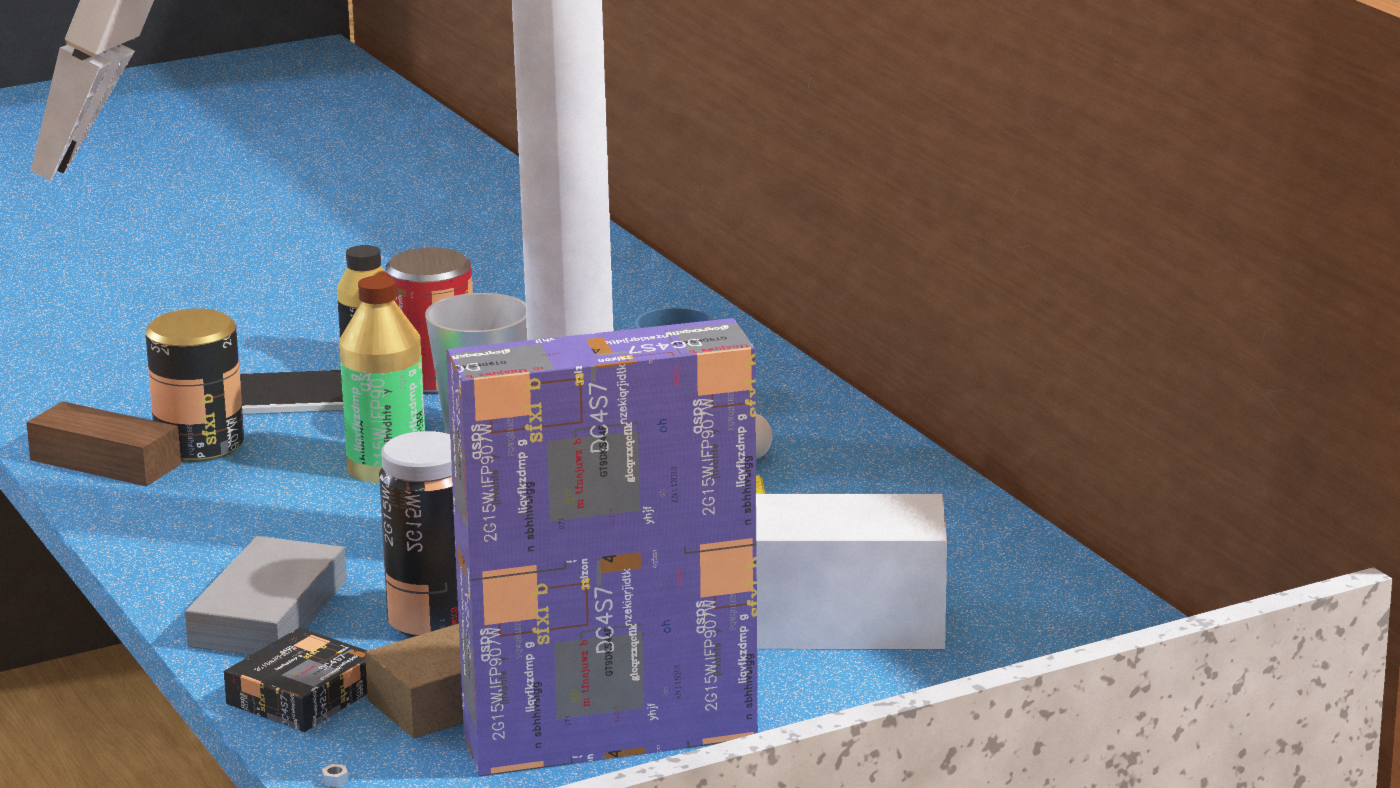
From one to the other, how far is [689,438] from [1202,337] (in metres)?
0.438

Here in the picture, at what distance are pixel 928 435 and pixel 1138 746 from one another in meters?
0.663

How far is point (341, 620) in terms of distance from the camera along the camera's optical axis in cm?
250.1

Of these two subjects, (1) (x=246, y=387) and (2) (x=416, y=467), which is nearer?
(2) (x=416, y=467)

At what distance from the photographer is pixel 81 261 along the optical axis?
3.195 m

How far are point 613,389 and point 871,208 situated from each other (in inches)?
27.72

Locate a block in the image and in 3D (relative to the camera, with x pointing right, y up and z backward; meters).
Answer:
(104,443), at (-0.485, -0.040, -2.728)

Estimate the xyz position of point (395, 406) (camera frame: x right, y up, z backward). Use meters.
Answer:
(-0.245, -0.010, -2.700)

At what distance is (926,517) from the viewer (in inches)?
96.27

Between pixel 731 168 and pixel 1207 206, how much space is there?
755 mm

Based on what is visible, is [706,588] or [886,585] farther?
[886,585]

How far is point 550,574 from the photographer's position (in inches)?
88.09

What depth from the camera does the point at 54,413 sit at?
9.107 feet

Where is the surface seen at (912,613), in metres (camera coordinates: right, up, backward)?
(0.154, -0.159, -2.434)

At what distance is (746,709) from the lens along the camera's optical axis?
2.316m

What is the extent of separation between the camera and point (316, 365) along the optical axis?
295.2 cm

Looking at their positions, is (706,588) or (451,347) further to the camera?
(451,347)

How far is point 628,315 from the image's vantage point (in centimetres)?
305.1
